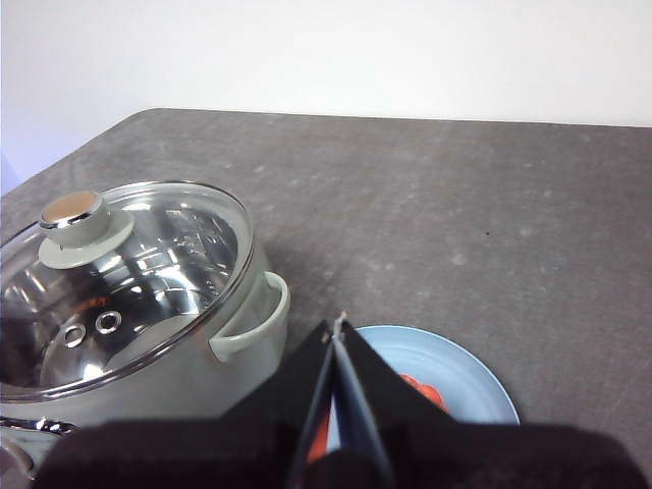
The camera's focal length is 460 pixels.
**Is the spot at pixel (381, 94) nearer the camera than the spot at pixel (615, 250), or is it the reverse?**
The spot at pixel (615, 250).

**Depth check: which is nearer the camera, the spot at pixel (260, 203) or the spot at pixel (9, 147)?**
The spot at pixel (260, 203).

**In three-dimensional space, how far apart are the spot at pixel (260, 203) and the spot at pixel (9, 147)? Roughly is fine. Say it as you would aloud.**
One thousand one hundred twenty-five millimetres.

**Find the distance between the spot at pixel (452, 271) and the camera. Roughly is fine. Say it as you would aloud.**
Four hundred ninety-three millimetres.

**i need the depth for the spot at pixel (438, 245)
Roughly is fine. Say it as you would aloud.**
Five hundred twenty-nine millimetres.

